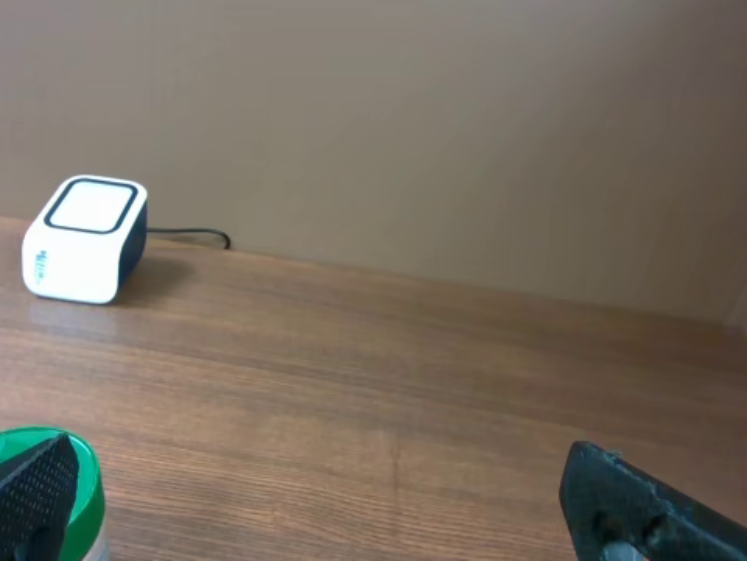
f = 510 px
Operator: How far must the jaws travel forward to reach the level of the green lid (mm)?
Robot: about 89 mm
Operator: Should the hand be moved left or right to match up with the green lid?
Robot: left
